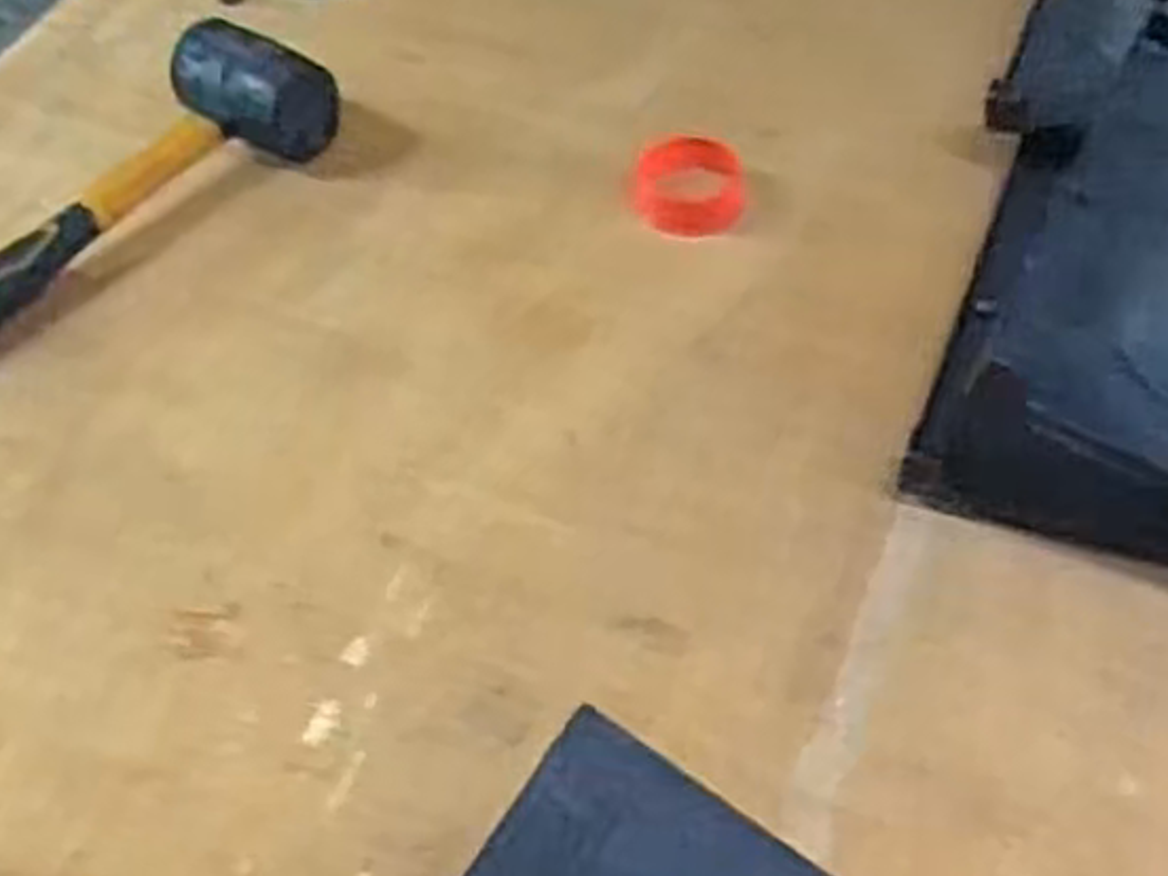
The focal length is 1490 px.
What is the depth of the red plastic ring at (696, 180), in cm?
91.2
